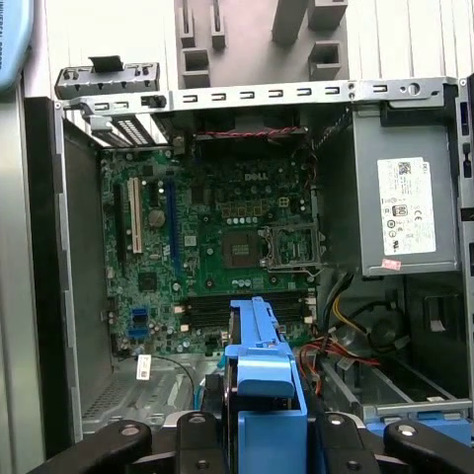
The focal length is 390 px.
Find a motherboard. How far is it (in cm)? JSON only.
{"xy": [207, 227], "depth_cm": 45.4}
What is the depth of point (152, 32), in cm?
47.5
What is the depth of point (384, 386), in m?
0.379
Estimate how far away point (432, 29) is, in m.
0.479
